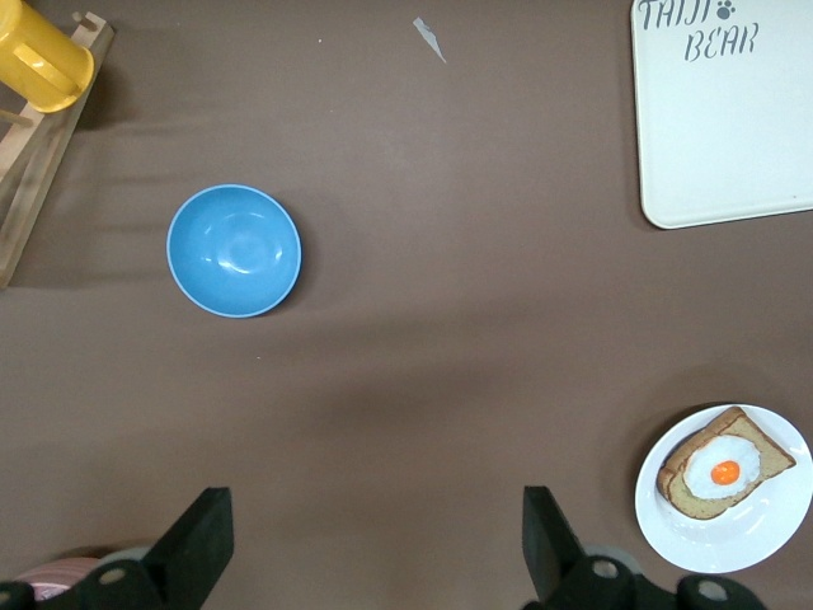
### What left-right and up-down translation of the end effector aligns it with the plate at (233,240), leaving depth alone (m)?
Left by 0.184 metres, up by 0.105 metres

### How much approach distance remains between the fingertips and the plate at (233,240) (m)?
0.381 metres

